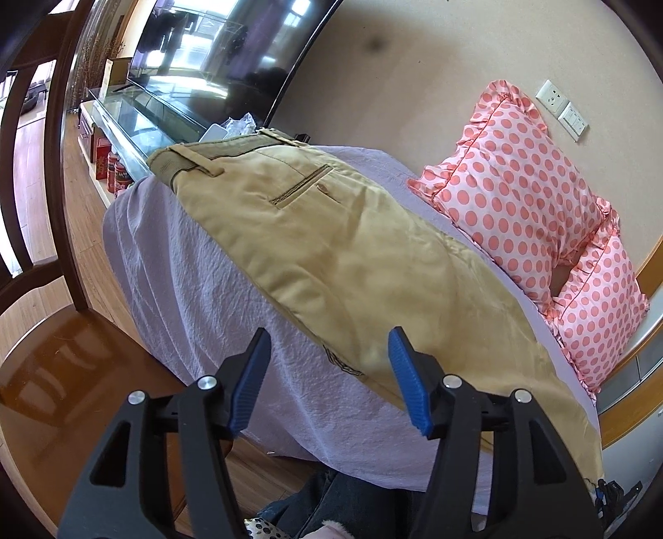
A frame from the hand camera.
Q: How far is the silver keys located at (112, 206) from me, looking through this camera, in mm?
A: I can't spot any silver keys.
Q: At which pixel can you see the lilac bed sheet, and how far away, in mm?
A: (186, 290), 181 mm
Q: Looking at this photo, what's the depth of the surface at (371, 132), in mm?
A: About 652 mm
